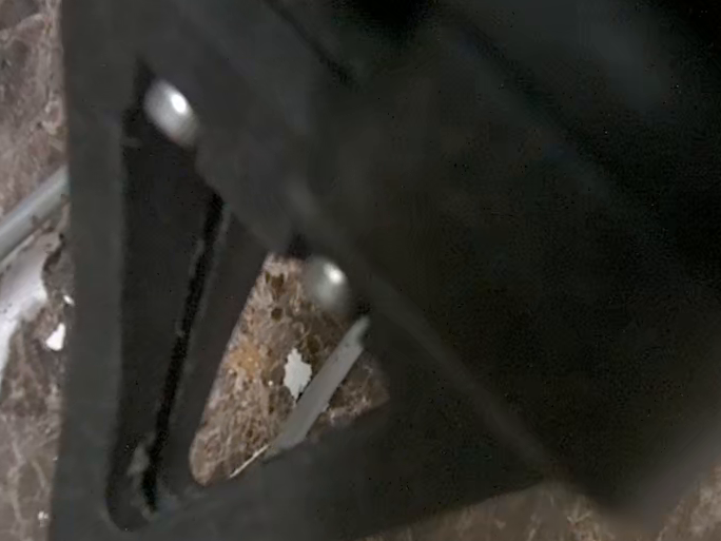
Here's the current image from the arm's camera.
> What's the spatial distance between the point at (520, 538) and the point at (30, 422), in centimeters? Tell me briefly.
~13.6 cm
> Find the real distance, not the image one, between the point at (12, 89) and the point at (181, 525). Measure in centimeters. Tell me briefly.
About 12.7 cm, straight-line.
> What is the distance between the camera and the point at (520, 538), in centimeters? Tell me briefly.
20.4 cm.
